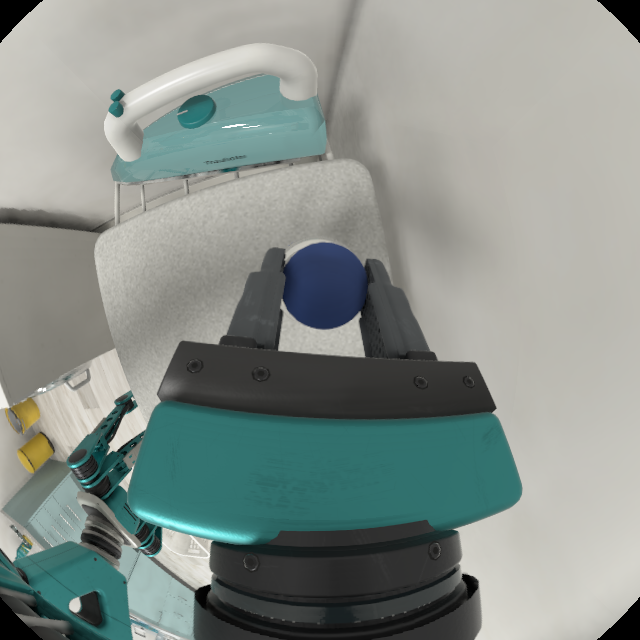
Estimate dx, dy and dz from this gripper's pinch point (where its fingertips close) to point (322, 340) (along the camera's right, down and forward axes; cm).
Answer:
(0.1, 5.1, 13.7)

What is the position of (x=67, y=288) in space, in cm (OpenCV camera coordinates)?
(-96.9, -12.1, 63.1)

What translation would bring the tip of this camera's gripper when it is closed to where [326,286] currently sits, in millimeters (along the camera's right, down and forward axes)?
(1, 10, -17)

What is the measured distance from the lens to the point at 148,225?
0.799 ft

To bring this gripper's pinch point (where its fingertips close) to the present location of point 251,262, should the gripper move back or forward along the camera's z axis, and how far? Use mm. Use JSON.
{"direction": "forward", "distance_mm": 114}

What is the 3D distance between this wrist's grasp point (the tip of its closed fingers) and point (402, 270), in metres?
0.338

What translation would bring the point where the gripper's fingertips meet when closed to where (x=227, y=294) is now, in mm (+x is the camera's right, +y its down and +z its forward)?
(-104, 0, 118)

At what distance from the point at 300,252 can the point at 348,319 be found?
44mm

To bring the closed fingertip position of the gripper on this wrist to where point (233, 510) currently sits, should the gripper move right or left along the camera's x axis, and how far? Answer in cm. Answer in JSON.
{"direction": "left", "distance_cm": 1.8}

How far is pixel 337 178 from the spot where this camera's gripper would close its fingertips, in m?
0.167

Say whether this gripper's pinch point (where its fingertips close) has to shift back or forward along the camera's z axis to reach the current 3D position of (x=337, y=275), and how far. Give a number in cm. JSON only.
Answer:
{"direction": "back", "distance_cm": 1.8}

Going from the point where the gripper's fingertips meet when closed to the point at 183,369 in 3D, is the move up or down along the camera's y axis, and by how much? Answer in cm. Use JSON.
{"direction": "down", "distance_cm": 4.1}

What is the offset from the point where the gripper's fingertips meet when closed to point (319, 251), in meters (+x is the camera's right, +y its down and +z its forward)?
(-0.002, -0.008, -0.021)

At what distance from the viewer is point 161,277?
0.845 feet

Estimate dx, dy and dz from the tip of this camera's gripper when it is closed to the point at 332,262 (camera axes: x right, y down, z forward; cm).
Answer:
(0.5, -0.2, -1.9)

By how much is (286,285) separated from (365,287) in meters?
0.042

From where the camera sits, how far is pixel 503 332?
211mm

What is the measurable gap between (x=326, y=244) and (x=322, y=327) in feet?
0.146

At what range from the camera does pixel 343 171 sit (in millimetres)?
253

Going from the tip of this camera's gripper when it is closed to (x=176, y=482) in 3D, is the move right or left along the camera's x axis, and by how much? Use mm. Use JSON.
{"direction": "left", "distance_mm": 30}
